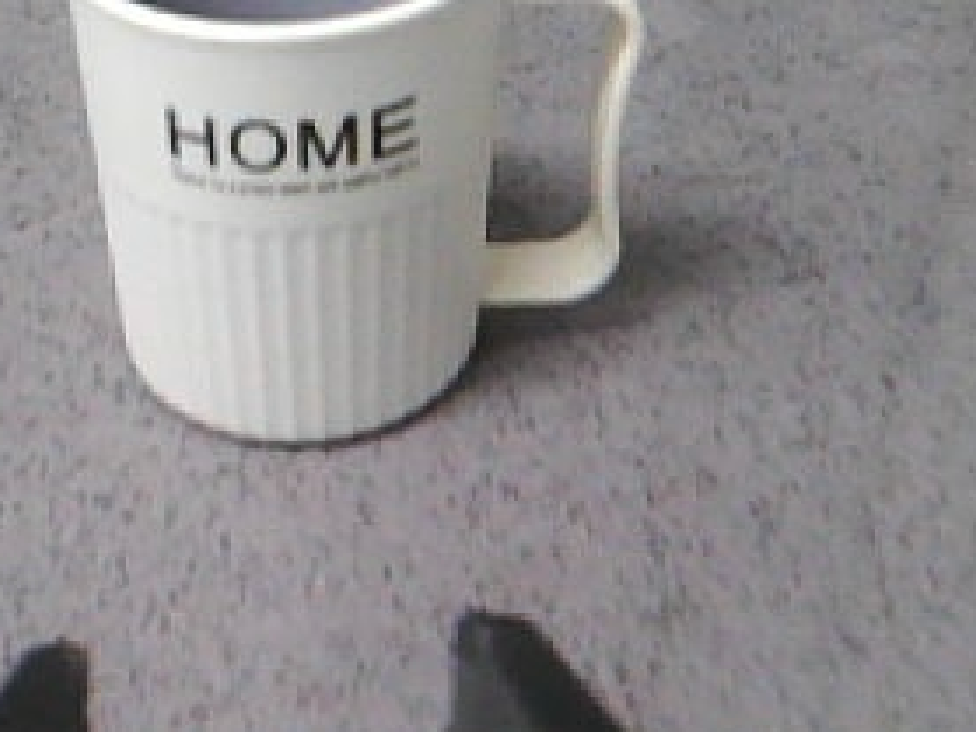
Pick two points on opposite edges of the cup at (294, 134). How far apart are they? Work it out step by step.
Real size ≈ 10.3 cm
Opposite edges: (98, 169), (632, 76)
Size in the image = sqrt((632 - 98)^2 + (169 - 76)^2) = 542 px
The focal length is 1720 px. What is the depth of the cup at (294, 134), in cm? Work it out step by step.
Depth = focal length * real size / size in the image = 1720 * 10.3 / 542 = 32.7 cm
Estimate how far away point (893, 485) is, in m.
0.329
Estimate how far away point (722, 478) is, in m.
0.332
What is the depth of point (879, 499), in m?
0.326
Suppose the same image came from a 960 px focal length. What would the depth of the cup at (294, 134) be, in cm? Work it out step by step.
Depth = focal length * real size / size in the image = 960 * 10.3 / 542 = 18.2 cm
